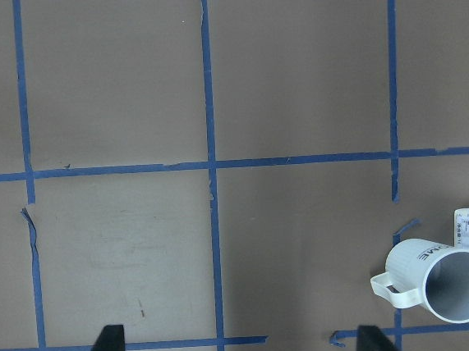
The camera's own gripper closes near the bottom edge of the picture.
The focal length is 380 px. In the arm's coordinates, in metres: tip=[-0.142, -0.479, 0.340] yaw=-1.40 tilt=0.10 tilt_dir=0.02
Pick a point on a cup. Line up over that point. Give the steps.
Cup: pixel (434, 289)
Where the gripper would land: (216, 238)
Offset right in the picture ≈ 0.283 m
Offset up in the picture ≈ -0.072 m
Picture right, in the arm's axes = (cos(yaw), sin(yaw)) = (cos(-1.40), sin(-1.40)) = (0.170, -0.985)
Picture up, in the arm's axes = (-sin(yaw), cos(yaw)) = (0.985, 0.170)
Move = offset right × picture right + offset up × picture up = 0.283 × (0.170, -0.985) + (-0.072) × (0.985, 0.170) = (-0.023, -0.291) m
Target = tip + move = (-0.142, -0.479) + (-0.023, -0.291) = (-0.165, -0.770) m
Distance to move = √((-0.023)² + (-0.291)²) = 0.292 m
Lined up before moving (within 0.02 m)? 0.292 ≥ 0.02, so no
